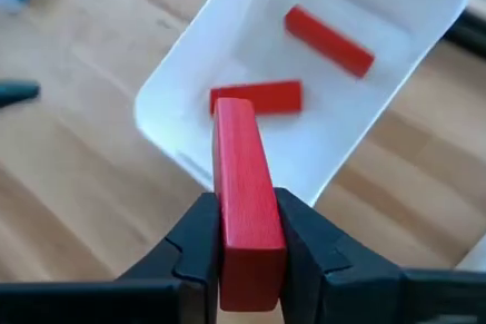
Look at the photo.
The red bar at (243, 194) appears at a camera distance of 4 in.
